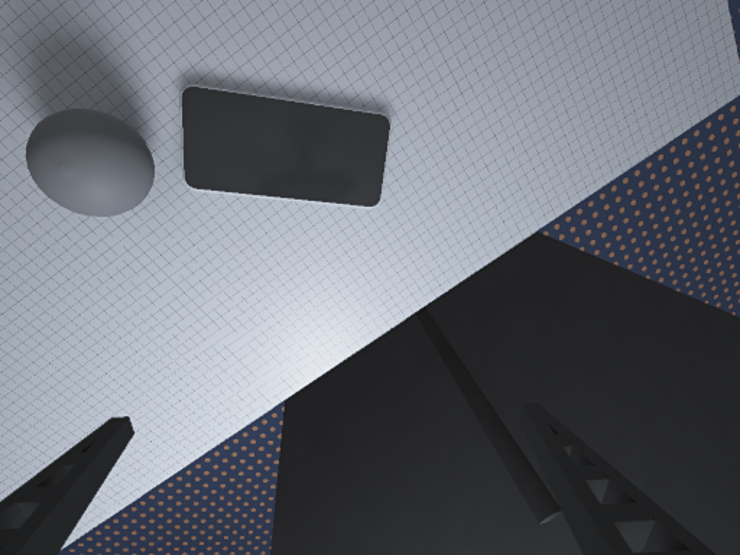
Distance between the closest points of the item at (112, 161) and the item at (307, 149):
0.018 m
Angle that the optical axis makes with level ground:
68°
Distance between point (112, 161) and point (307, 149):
0.124 m
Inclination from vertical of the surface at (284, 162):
90°
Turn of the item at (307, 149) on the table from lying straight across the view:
7°
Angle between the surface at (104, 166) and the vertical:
55°
